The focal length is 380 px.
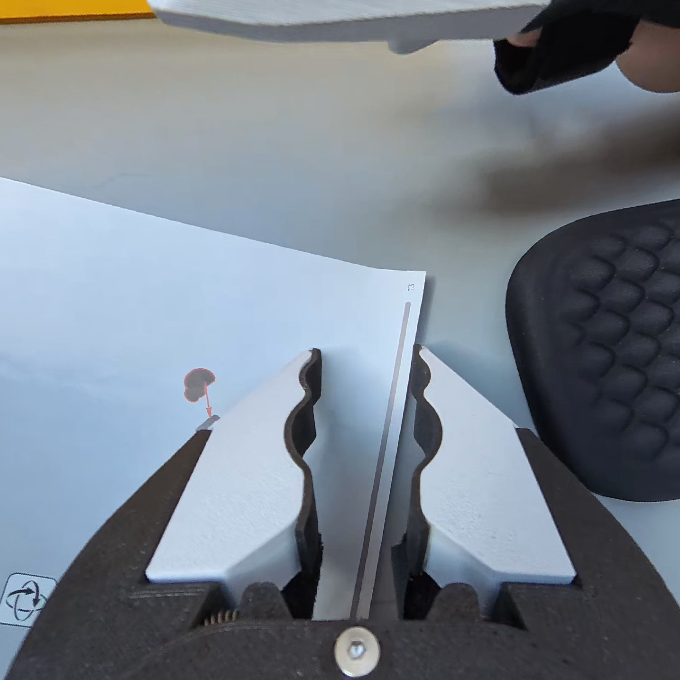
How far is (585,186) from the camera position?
0.188 meters

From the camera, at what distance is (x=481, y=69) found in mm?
200

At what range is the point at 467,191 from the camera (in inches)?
7.19

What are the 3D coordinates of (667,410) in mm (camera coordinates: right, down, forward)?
(132, 29, 142)

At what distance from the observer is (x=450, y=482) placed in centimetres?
7.4

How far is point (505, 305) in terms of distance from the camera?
169 millimetres

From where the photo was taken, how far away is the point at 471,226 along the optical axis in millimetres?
178

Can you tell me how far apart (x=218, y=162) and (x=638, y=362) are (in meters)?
0.194

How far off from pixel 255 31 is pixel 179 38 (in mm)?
152

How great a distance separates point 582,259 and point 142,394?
18.4cm

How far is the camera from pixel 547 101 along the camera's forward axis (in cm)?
19.8

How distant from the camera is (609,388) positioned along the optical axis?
0.144 m

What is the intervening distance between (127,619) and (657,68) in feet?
0.701

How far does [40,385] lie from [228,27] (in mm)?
137

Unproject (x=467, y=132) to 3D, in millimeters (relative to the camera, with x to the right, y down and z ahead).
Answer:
(61, -96, 191)

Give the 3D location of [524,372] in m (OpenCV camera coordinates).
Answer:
(0.079, 0.015, 0.156)

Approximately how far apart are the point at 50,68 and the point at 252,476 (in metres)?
0.200

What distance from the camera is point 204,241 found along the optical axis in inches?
6.62
